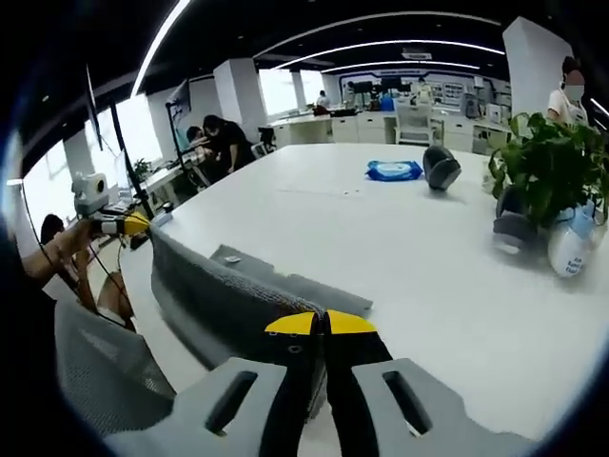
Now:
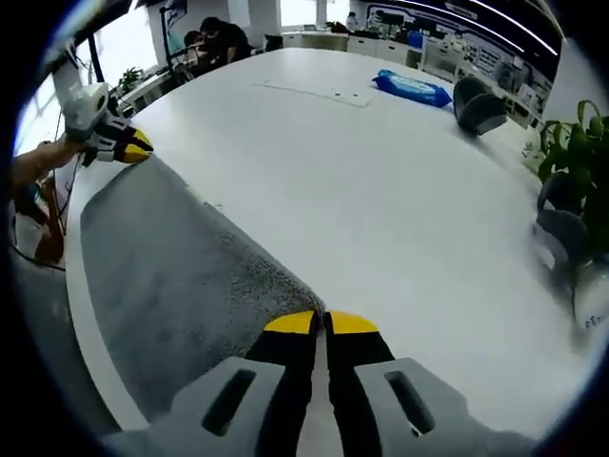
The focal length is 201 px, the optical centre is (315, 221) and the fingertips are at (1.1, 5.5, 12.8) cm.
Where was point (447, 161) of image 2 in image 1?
[424, 219]
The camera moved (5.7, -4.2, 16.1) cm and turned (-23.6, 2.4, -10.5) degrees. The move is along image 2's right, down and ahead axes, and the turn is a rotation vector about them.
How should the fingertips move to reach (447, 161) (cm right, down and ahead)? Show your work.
In image 1: (424, 219)
Lens distortion: too large to triangulate
Depth by eye: about 21.7 cm
Right of the camera: about 17.6 cm
Down from the camera: about -8.0 cm
From the fingertips = (right, down, depth) - fingertips = (17.6, -8.0, 21.7) - (1.1, 5.5, 12.8) = (16.5, -13.5, 8.9) cm
If I closed now, would that point be between the fingertips? no
